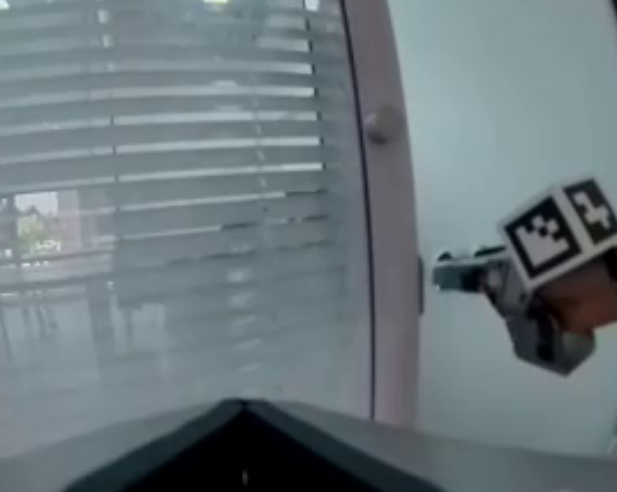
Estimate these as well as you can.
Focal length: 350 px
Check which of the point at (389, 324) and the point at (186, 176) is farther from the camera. the point at (389, 324)
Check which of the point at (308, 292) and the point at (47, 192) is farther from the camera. the point at (308, 292)
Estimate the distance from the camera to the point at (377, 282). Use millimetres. roughly 300 mm
